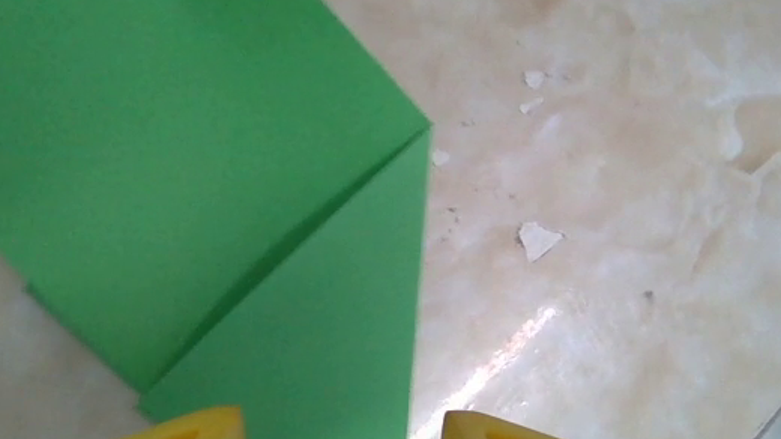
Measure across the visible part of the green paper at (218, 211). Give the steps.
Actual span ~ 9.4 cm
Edge pixels: (85, 341), (373, 61)
Span in the image = sqrt((373 - 85)**2 + (341 - 61)**2) = 402 px
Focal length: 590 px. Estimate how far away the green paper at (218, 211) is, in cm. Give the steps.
Depth = focal length * actual span / span in the image = 590 * 9.4 / 402 = 13.8 cm
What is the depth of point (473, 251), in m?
0.191
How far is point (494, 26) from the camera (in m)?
0.207
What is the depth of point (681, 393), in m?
0.197
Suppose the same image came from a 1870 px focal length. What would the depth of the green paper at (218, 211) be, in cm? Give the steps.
Depth = focal length * actual span / span in the image = 1870 * 9.4 / 402 = 43.7 cm
